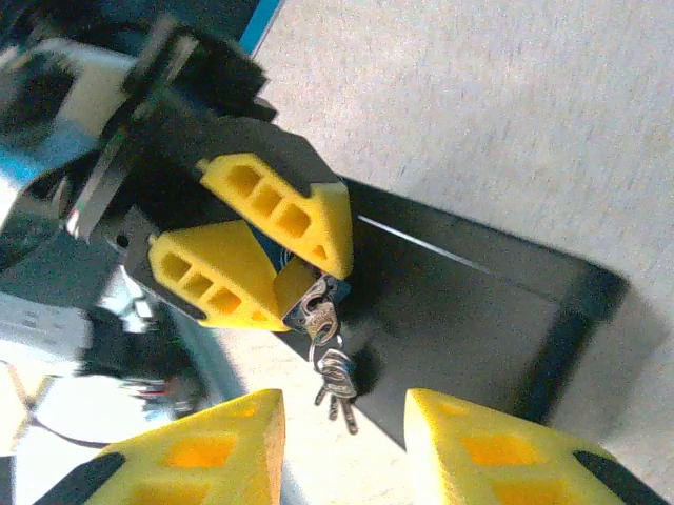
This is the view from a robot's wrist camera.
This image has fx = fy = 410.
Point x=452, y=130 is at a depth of 0.375 m.
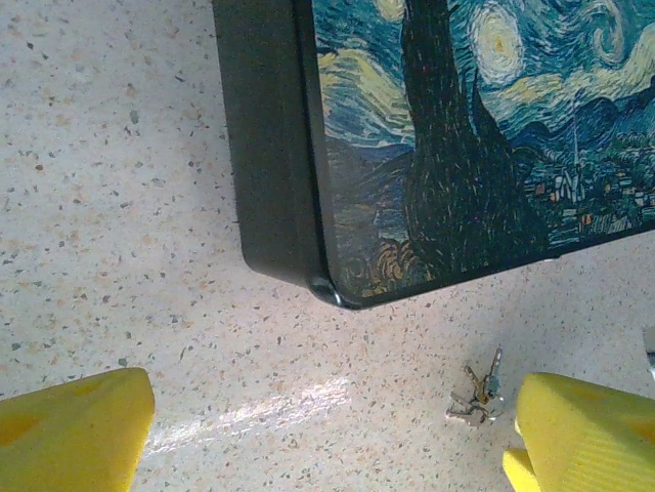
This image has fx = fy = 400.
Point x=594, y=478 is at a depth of 0.067 m.
